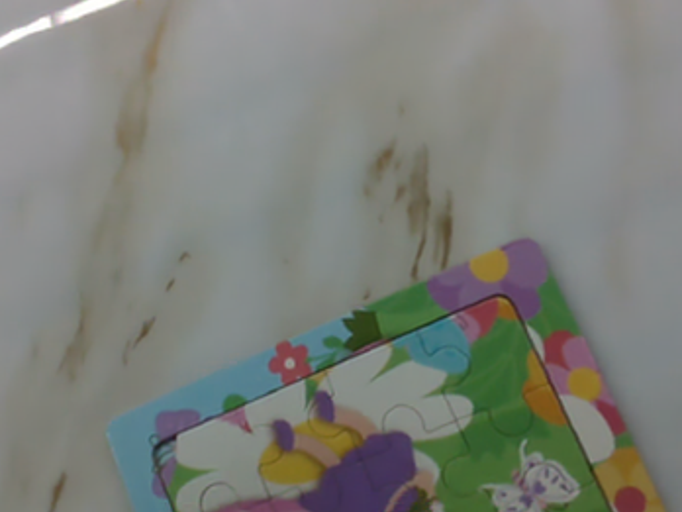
> Not the pixel distance, the real one: how far is the surface at (110, 381) from the surface at (408, 4)? I need it in cm.
16
> how far away is the surface at (408, 4) from the camera in this shot
I need it in cm.
29
> Tell me how far it is between the surface at (171, 465) and the surface at (681, 85). I need it in cm.
20
